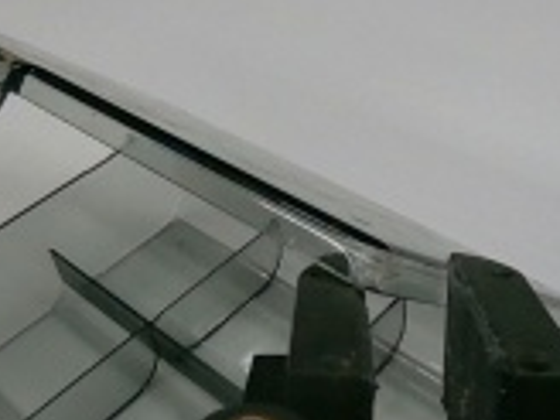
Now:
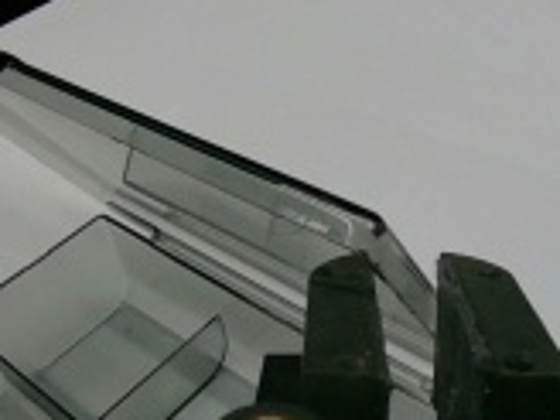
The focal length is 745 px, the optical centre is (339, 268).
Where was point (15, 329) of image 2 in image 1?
[73, 232]
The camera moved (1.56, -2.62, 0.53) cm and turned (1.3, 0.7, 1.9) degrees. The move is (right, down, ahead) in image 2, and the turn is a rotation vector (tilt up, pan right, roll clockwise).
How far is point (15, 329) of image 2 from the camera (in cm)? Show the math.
Match in image 1: (73, 232)
Lens distortion: small
Corrected for the turn = (73, 232) rotated by (-1.3, -0.7, -1.9) degrees = (62, 258)
Disparity in y = 258 - 329 = -71 px
Pixels from centre = 258 - 268 = -10 px
Depth = (focal length * move down - pixels from centre * move ahead) / disparity = (745 * (-2.62) - (-10) * 0.53) / (-71) = (-1951.9 - (-5.3)) / (-71) = -1946.6 / (-71) = 27.4 cm
